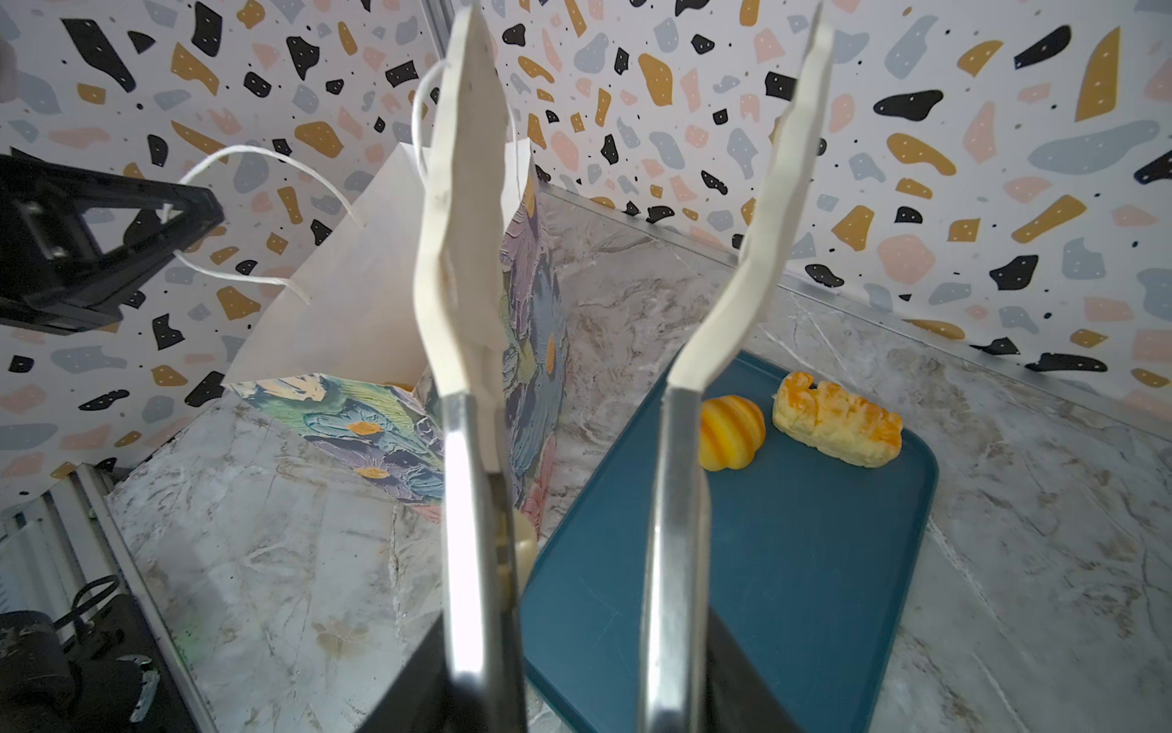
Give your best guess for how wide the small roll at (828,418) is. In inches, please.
2.4 inches
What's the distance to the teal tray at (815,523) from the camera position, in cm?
38.4 centimeters
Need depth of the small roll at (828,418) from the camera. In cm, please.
39.4 centimeters
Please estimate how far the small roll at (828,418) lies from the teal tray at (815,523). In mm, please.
92 millimeters
